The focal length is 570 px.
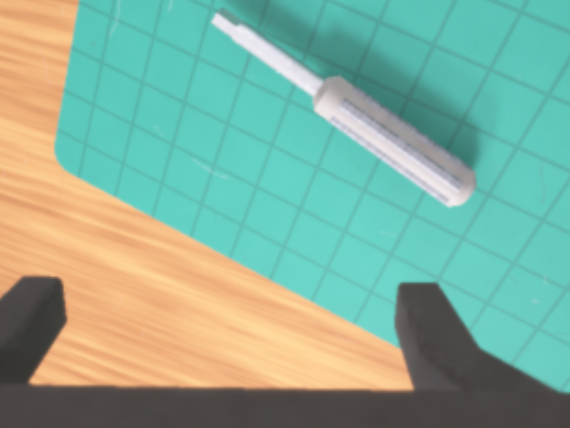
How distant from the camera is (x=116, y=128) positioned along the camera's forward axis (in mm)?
261

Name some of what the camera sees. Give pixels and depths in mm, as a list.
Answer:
- screwdriver (363, 118): 203 mm

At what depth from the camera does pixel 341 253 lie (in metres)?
0.25

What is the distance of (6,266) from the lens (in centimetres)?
32.8

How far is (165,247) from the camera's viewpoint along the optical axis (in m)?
0.28

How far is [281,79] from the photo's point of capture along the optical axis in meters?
0.23

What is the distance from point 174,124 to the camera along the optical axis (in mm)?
250

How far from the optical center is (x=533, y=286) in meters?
0.23

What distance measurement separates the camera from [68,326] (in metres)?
0.33

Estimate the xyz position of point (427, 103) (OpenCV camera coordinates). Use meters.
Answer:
(0.053, -0.041, 0.210)
